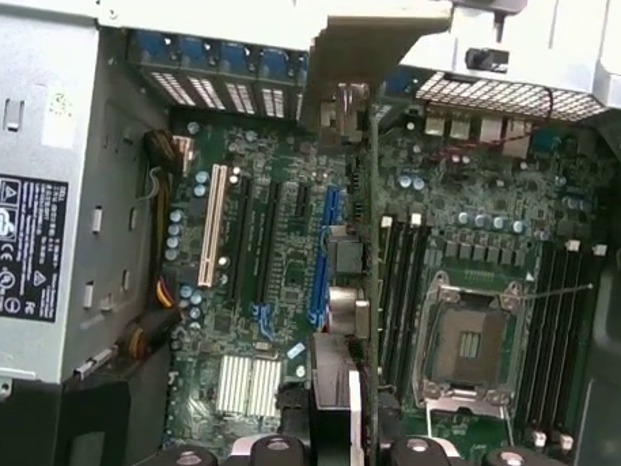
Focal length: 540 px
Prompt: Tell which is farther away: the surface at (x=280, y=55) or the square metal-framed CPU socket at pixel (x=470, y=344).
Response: The square metal-framed CPU socket at pixel (x=470, y=344).

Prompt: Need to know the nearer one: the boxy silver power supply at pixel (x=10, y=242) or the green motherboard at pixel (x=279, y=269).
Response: The boxy silver power supply.

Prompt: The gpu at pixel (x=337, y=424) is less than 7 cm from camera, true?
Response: Nope.

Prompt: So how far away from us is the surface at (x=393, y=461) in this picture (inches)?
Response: 4.1 in.

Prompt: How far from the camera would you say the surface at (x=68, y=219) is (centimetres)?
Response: 24.0 cm.

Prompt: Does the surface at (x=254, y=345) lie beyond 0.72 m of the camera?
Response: Nope.

